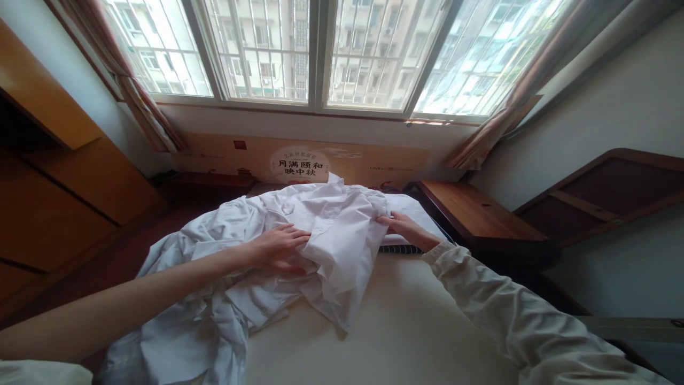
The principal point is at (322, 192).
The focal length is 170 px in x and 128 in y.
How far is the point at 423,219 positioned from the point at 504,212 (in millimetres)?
1063

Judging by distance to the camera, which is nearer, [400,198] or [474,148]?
[400,198]

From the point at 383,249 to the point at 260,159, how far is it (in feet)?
4.581

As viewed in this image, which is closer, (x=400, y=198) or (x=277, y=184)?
(x=400, y=198)

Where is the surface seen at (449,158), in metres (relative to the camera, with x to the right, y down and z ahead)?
(1.030, -0.361, 1.367)

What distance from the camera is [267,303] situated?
328mm

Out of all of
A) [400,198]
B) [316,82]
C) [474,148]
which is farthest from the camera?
[474,148]

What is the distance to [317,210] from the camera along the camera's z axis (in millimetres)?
563

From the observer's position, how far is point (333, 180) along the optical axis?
67.0cm

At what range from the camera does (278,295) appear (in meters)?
0.340

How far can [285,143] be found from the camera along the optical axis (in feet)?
4.474

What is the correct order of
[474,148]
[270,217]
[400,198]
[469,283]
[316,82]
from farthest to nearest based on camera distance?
1. [474,148]
2. [316,82]
3. [400,198]
4. [270,217]
5. [469,283]

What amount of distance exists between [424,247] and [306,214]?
331mm

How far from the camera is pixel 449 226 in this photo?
100.2 cm

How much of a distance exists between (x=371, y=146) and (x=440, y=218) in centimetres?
89.7

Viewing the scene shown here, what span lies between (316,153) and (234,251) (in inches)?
48.43

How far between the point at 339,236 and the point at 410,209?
1.086ft

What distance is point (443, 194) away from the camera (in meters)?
1.189

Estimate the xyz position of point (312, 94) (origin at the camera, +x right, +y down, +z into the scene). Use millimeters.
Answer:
(-64, -872, 1140)

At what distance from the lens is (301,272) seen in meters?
0.380

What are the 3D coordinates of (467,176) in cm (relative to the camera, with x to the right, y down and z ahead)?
(124.1, -18.8, 144.2)

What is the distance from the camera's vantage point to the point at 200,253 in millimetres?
378
